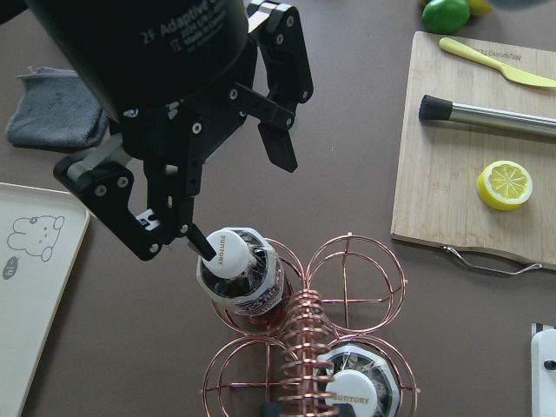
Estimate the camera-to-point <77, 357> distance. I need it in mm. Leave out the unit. 449
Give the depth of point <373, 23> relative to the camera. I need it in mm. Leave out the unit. 629
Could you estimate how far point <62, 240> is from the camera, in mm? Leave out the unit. 500
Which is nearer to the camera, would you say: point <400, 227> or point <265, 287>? point <265, 287>
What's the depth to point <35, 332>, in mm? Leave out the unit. 459
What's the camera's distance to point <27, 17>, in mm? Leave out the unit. 644
